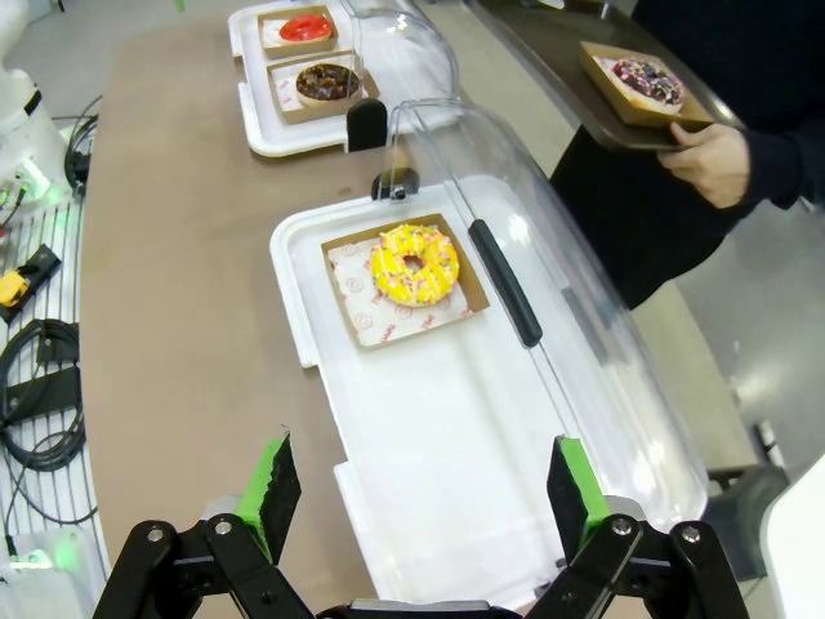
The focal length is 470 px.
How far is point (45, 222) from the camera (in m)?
0.673
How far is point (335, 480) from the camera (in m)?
0.417
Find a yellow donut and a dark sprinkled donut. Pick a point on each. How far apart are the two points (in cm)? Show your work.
Yellow donut: at (414, 286), depth ≈ 48.0 cm
Dark sprinkled donut: at (640, 74), depth ≈ 42.1 cm
Difference across the image ≈ 34.1 cm
Depth difference = 48.0 − 42.1 = 5.9 cm
Distance = √(difference across the image² + depth difference²) = √(34.1² + 5.9²) = 34.6 cm
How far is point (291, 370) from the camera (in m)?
0.459
